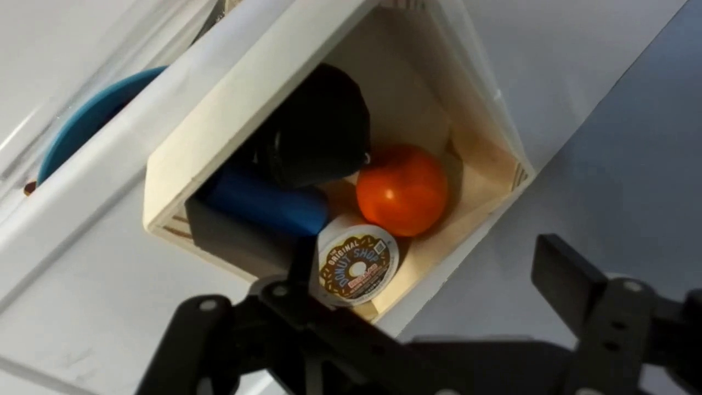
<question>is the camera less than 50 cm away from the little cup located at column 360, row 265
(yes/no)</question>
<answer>yes</answer>
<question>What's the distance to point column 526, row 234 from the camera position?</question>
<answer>~46.7 cm</answer>
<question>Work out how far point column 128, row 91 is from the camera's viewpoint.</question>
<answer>~20.1 cm</answer>
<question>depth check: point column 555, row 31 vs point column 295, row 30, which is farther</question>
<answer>point column 555, row 31</answer>
